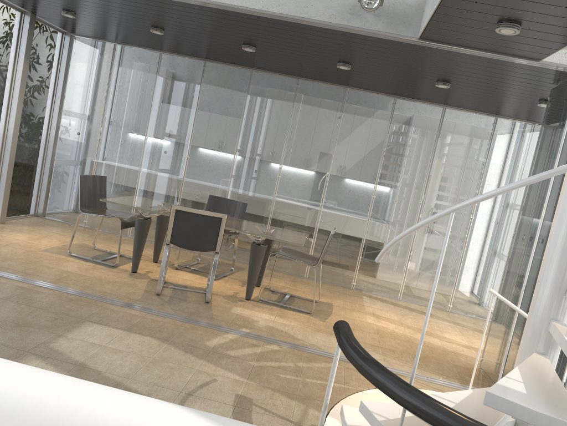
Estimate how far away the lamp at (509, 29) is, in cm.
320.6
